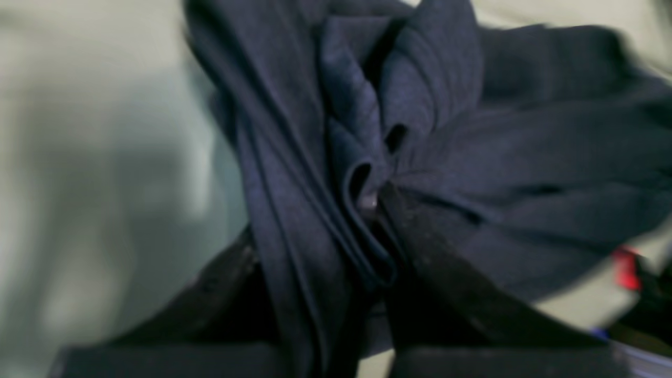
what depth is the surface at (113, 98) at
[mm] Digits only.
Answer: 89
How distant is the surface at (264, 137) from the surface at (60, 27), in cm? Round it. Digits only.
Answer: 7
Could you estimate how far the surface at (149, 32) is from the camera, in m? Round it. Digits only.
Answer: 0.09
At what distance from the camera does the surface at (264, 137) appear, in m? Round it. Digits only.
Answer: 0.10
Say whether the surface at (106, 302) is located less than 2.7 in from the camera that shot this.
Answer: Nope.
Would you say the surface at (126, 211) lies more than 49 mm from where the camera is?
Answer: Yep.
